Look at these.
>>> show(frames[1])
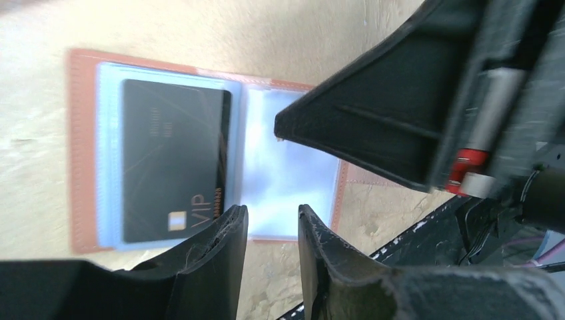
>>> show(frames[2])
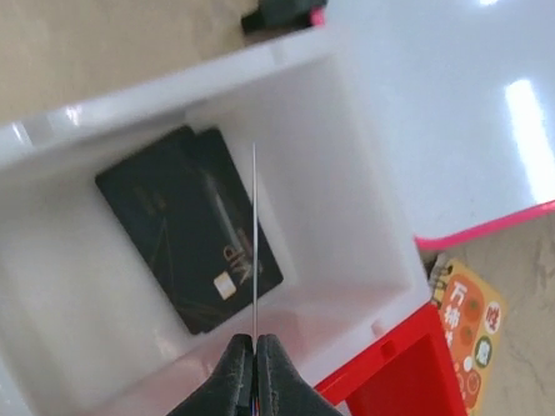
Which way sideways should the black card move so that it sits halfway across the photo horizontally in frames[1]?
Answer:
right
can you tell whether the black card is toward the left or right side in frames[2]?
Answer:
left
